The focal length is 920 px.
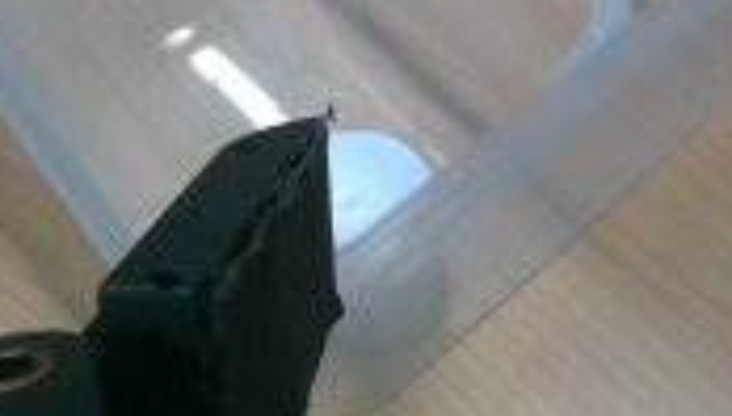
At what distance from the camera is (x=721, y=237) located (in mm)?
261

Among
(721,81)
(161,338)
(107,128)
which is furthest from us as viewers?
(107,128)

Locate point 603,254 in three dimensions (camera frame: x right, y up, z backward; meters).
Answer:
(0.070, -0.014, -0.265)

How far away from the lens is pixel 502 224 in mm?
246

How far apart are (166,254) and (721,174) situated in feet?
0.753

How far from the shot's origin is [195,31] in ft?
1.038

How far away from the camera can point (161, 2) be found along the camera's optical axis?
0.324 m

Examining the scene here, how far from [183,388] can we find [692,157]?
0.232 metres

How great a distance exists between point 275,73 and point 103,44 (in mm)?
60

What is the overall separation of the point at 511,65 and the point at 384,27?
4.5cm

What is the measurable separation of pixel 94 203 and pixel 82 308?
0.107 meters

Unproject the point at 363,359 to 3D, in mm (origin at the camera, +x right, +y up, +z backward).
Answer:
(1, -38, -241)

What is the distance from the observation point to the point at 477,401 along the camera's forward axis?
0.821ft

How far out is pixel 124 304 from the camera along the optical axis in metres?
0.074

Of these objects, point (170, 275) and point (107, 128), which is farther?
point (107, 128)

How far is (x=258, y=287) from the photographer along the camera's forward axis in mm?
83

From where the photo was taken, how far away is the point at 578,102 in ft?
0.590

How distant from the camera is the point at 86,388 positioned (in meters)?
0.072

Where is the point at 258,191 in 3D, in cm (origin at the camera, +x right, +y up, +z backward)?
(-1.0, 0.2, -8.9)

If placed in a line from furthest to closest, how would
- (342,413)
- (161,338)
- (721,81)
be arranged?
(721,81)
(342,413)
(161,338)

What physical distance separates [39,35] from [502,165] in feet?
0.677

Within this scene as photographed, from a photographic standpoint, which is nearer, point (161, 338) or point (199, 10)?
point (161, 338)

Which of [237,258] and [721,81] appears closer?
[237,258]
